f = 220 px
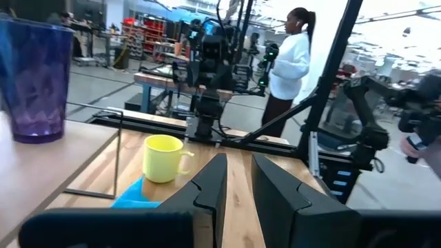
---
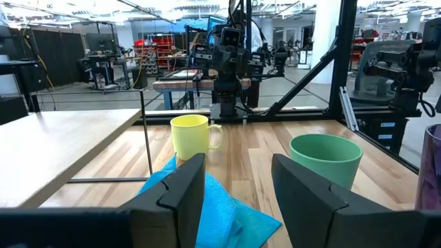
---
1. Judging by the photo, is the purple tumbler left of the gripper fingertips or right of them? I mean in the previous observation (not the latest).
left
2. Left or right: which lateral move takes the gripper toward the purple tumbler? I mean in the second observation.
right
